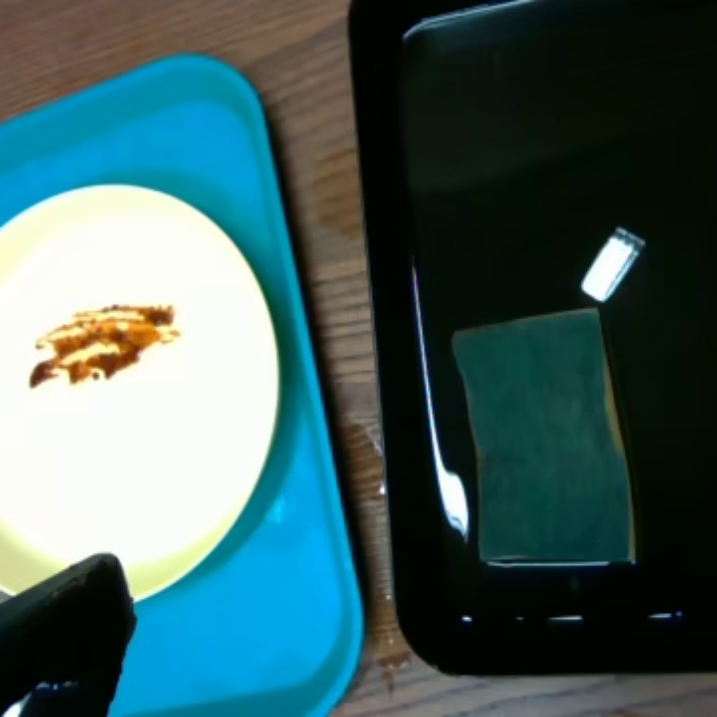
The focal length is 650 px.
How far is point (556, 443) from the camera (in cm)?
25.0
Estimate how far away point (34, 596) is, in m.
0.076
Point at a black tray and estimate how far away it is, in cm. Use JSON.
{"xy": [477, 259], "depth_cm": 26.9}
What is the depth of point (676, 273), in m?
0.250
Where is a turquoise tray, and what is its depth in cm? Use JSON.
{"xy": [251, 634], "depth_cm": 27.4}
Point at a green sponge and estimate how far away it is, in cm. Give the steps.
Location: (556, 518)
Edges: (529, 319), (560, 560)
Span in the image = sqrt((560 - 529)**2 + (560 - 319)**2) = 243 px
Physical span ~ 9.4 cm
Distance from the camera = focal length * physical span / span in the image = 650 * 9.4 / 243 = 25.1 cm
